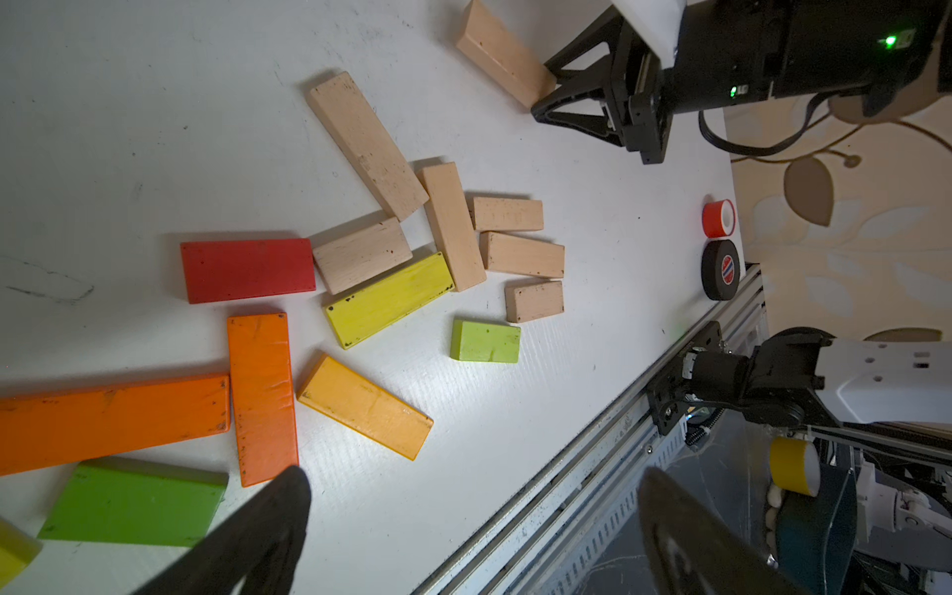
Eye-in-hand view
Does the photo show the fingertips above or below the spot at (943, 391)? below
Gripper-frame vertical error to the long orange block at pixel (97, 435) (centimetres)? down by 3.3 cm
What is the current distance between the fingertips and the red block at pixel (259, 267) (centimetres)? 16.2 cm
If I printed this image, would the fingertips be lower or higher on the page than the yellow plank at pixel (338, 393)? lower
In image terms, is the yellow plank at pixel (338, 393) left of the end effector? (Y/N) Y
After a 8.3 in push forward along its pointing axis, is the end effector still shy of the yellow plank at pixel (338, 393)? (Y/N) N
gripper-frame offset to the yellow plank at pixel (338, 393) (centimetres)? left by 8.4 cm, then down by 5.5 cm, then forward by 9.6 cm
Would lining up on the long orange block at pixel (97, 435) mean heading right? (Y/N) N
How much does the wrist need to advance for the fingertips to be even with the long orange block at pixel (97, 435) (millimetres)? 46 mm
